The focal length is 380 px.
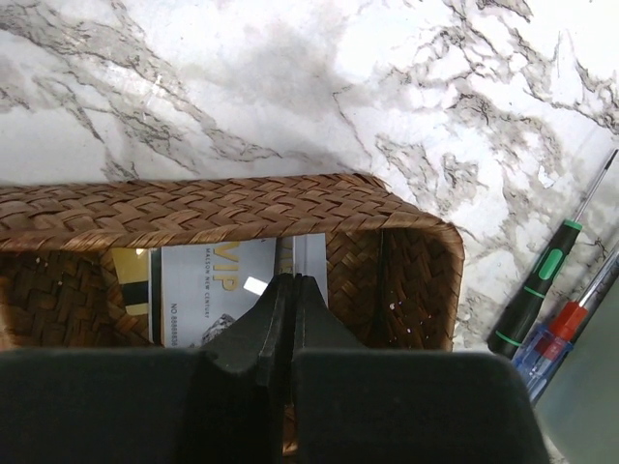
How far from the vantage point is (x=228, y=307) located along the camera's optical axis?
0.196 m

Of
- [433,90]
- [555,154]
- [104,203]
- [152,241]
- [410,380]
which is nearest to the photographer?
[410,380]

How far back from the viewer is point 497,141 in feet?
0.700

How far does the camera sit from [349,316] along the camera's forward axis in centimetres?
22.8

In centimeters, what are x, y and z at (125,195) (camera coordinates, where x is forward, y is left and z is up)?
(15.4, 7.7, 1.7)

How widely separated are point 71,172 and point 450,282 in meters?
0.173

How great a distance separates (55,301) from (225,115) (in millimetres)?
106

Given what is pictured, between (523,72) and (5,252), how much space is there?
0.805 ft

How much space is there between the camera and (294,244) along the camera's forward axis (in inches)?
7.70

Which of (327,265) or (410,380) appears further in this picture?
(327,265)

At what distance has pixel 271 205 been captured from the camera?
14.5 centimetres

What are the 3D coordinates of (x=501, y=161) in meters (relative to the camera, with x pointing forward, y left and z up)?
(0.218, -0.109, 0.043)

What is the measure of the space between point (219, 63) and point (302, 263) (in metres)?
0.104

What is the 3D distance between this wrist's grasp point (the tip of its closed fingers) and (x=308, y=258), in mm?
54

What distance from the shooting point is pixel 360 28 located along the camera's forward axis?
0.179 m

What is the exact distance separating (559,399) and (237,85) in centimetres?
29.8

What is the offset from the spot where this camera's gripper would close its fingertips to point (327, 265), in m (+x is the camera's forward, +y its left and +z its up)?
(0.065, -0.015, 0.003)

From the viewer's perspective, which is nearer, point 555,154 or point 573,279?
point 555,154

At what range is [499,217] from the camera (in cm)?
23.0

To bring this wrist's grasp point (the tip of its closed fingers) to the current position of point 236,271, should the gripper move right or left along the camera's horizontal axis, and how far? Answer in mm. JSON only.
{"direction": "left", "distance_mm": 32}

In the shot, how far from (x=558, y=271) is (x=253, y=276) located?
190 millimetres

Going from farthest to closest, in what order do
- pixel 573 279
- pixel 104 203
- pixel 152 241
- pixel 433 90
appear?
pixel 573 279
pixel 433 90
pixel 104 203
pixel 152 241

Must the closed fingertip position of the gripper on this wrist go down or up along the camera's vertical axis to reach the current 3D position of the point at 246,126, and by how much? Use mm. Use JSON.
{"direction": "up", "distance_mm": 72}

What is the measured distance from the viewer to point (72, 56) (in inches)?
6.27

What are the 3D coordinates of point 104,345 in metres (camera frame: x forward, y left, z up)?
(0.187, 0.103, -0.054)

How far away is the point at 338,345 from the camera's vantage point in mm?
81

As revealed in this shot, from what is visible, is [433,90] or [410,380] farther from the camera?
[433,90]
